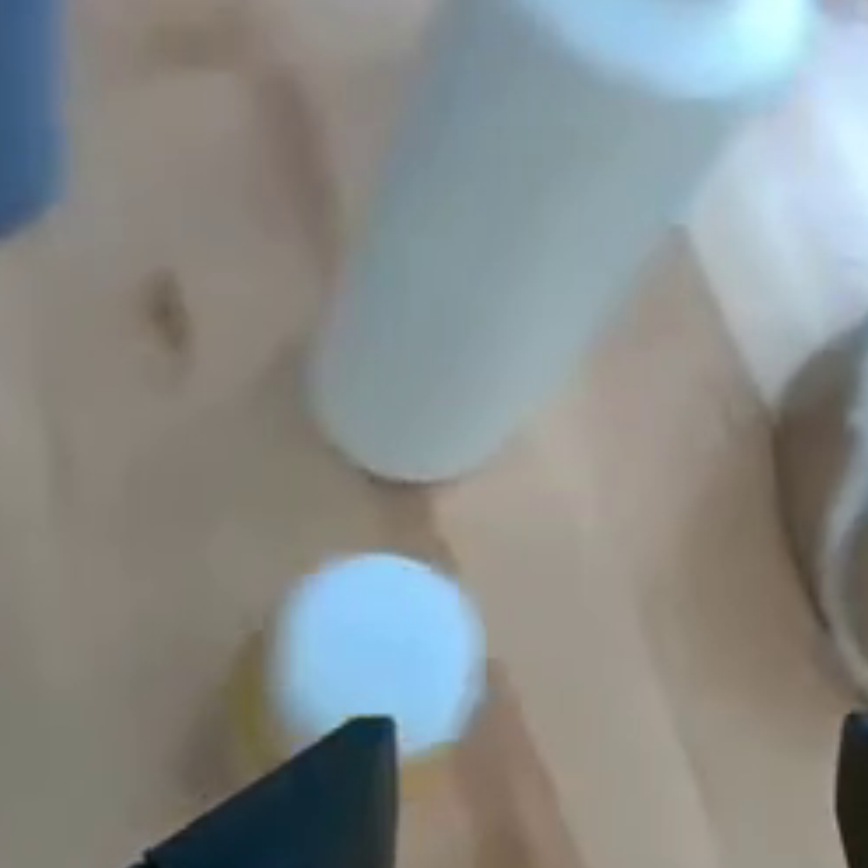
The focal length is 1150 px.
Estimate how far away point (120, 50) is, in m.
0.275
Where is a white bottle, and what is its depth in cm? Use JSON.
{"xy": [607, 61], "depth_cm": 14.5}
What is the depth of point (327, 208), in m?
0.281
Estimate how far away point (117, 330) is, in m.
0.252
